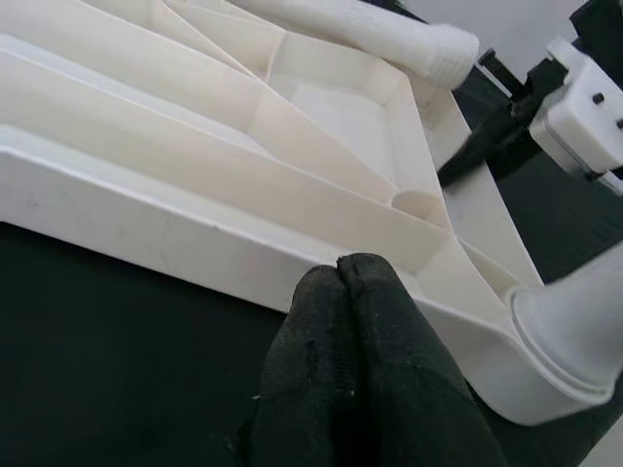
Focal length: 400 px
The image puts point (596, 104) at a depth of 222 millimetres.
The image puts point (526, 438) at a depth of 209 millimetres.
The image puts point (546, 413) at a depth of 197 millimetres.
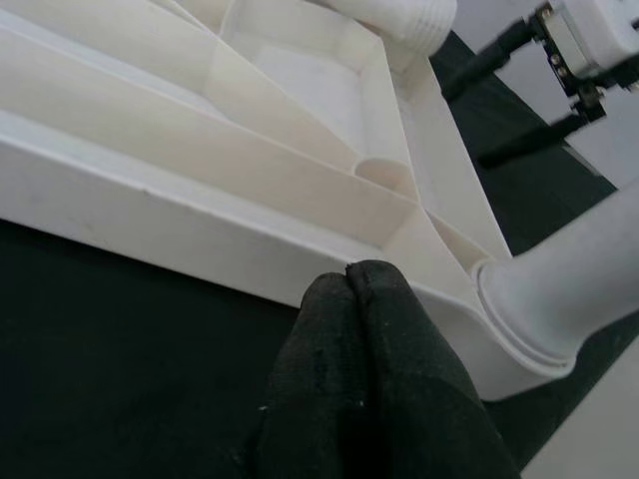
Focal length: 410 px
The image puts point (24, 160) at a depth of 119 millimetres.
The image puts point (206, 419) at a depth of 138 millimetres.
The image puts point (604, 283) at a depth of 160 millimetres.
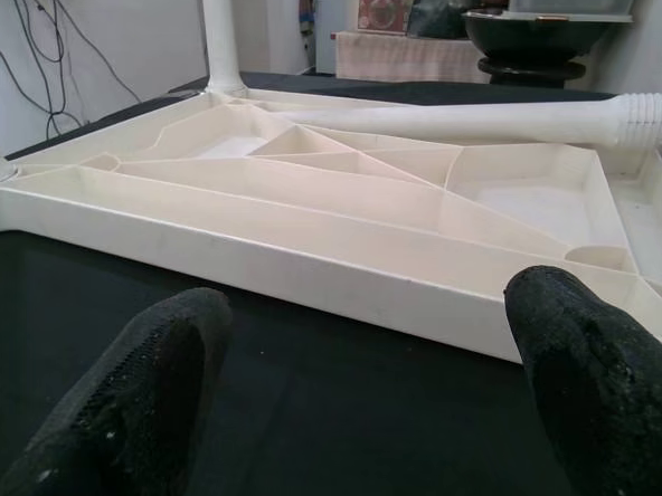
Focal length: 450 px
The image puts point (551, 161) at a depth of 389 millimetres.
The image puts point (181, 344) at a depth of 75 millimetres.
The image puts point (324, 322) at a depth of 242 millimetres.
